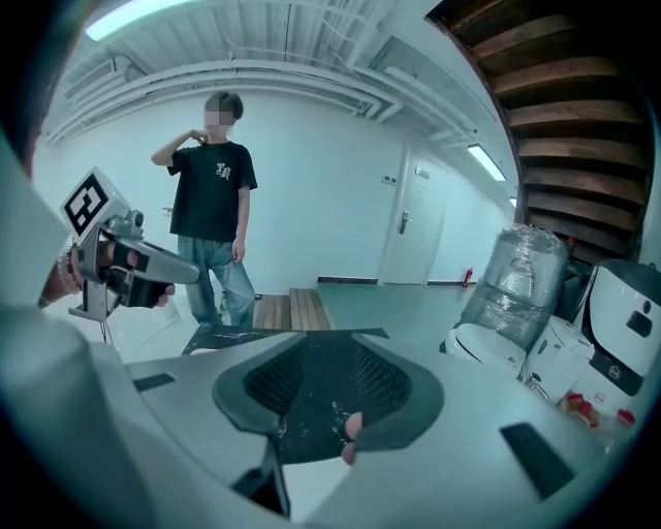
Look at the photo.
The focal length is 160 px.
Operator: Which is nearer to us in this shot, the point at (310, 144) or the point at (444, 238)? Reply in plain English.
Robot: From the camera's viewpoint, the closer of the point at (310, 144) and the point at (444, 238) is the point at (310, 144).
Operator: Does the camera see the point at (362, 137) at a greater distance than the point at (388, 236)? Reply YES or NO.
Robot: NO
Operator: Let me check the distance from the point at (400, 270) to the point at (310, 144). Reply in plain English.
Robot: The distance separating the point at (400, 270) and the point at (310, 144) is roughly 7.0ft.
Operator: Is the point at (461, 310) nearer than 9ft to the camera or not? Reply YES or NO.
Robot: YES
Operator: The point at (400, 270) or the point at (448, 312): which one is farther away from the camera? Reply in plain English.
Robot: Between the point at (448, 312) and the point at (400, 270), the one that lies farther from the camera is the point at (400, 270).
